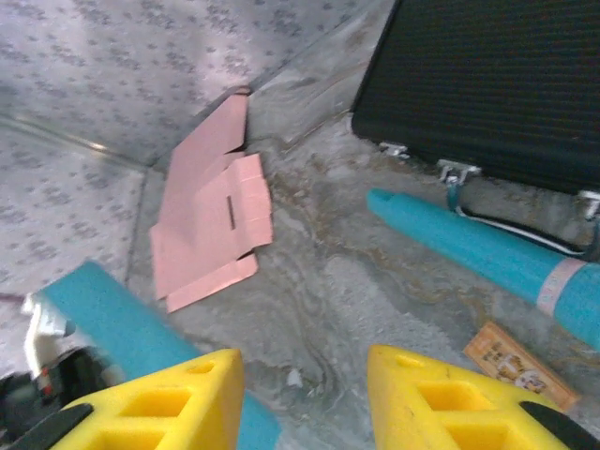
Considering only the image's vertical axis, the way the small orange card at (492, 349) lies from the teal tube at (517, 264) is down.
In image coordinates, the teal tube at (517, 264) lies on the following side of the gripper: right.
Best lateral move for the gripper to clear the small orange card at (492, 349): left.
